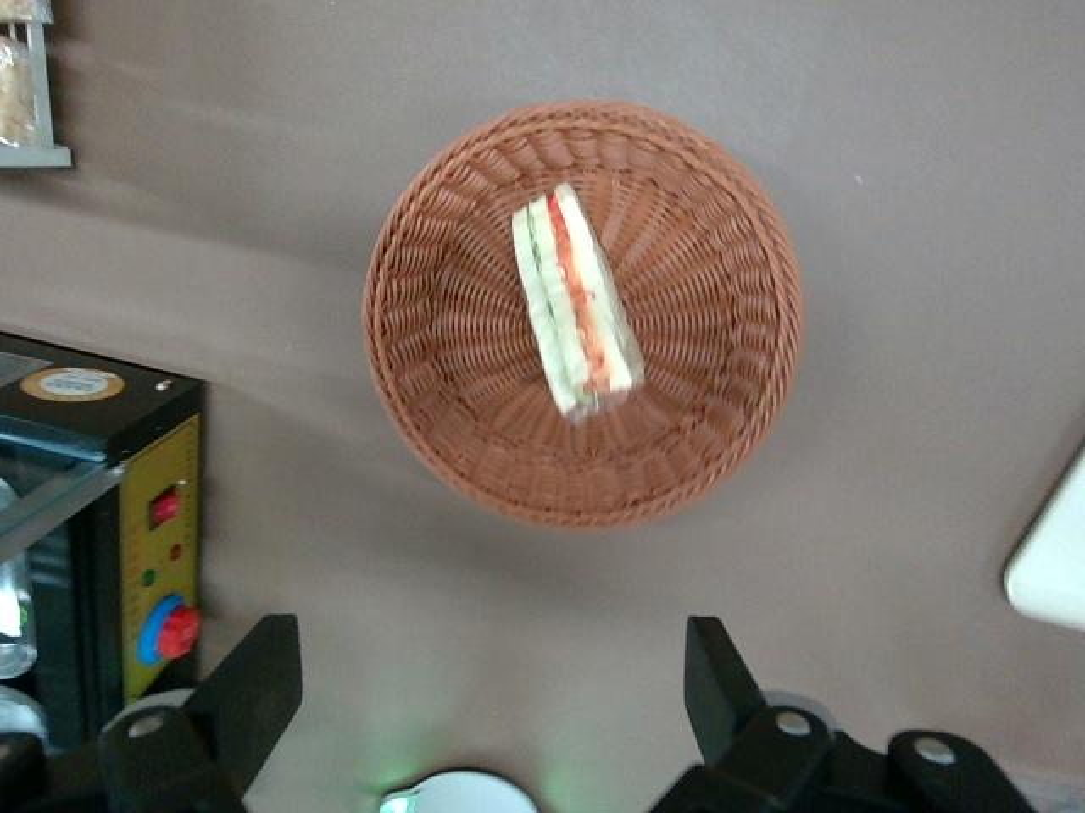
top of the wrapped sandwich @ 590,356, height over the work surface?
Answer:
12.8 cm
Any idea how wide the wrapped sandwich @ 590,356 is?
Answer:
5.5 cm
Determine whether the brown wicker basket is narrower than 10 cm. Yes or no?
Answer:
no
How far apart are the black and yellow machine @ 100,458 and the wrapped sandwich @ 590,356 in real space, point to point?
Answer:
32.2 cm
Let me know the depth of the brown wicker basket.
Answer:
45.9 cm
